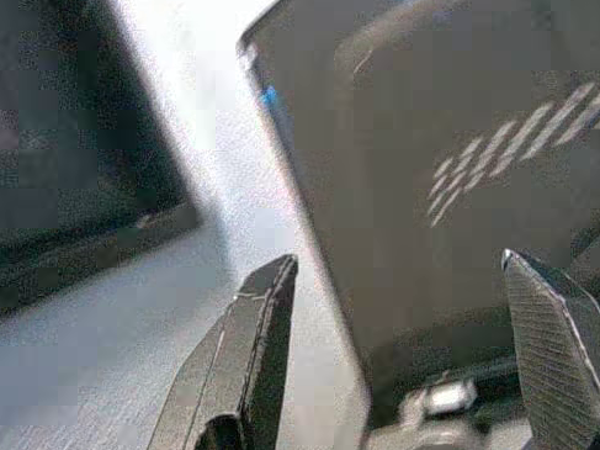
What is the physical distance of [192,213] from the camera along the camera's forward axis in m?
0.461

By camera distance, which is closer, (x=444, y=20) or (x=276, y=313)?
(x=276, y=313)

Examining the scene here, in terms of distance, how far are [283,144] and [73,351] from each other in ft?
0.602

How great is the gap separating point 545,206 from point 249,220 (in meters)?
0.291

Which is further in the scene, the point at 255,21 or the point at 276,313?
the point at 255,21

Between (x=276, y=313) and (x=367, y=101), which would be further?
(x=367, y=101)

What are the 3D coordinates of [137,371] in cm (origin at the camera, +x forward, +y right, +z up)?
(36.6, -11.4, -10.3)

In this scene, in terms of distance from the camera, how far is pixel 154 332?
0.392 metres

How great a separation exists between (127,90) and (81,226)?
0.433 feet

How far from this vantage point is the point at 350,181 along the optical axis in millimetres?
304

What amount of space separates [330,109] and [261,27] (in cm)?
6.6

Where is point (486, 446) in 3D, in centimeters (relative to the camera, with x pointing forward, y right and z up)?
(27.4, 10.3, -12.3)

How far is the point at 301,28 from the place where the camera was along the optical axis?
0.294 meters

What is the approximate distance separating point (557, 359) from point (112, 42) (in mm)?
456

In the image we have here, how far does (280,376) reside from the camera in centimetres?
8.7

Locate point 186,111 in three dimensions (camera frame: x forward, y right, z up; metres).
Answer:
(0.486, -0.108, 0.110)

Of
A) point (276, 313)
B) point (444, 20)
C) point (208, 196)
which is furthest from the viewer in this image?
point (208, 196)

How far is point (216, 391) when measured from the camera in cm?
7.3

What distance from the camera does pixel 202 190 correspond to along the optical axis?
485 millimetres

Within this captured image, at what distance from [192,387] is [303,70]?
0.254 m

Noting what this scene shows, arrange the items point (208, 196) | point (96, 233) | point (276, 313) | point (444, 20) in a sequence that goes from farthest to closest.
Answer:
point (208, 196)
point (96, 233)
point (444, 20)
point (276, 313)

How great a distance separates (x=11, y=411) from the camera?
0.280 meters

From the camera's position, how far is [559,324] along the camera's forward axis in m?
0.079
